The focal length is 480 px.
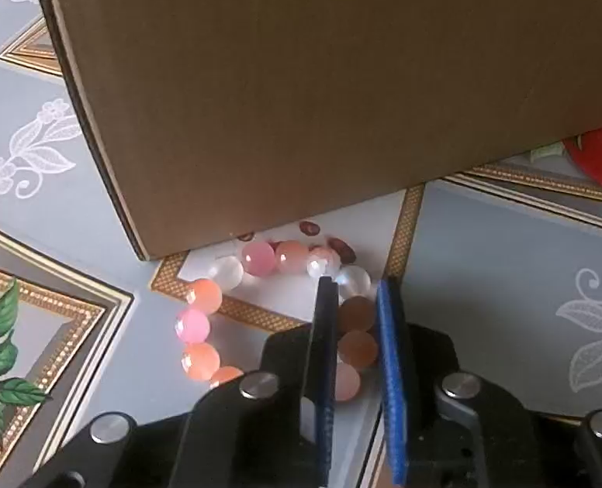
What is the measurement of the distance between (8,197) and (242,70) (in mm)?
108

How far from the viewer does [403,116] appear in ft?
0.38

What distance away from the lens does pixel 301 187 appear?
0.13m

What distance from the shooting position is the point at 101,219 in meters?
0.14

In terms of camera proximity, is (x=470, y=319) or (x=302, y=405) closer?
(x=302, y=405)

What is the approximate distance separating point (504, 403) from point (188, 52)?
0.270 feet

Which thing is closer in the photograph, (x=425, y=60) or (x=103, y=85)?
(x=103, y=85)

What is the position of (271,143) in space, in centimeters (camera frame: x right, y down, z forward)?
(-0.7, -2.3, 10.8)

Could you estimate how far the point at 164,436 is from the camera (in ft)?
0.25

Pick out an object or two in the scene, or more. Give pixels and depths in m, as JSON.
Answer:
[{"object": "tablecloth", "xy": [505, 234], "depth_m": 0.144}]

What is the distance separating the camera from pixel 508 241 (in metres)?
0.14

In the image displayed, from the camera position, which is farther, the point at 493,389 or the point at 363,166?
the point at 363,166

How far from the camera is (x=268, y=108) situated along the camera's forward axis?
98mm

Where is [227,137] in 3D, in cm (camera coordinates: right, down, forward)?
(-1.6, -2.3, 10.1)

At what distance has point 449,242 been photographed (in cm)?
14.2

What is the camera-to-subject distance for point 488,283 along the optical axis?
13.4cm

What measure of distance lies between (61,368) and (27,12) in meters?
0.19

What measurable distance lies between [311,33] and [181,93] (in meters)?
0.03
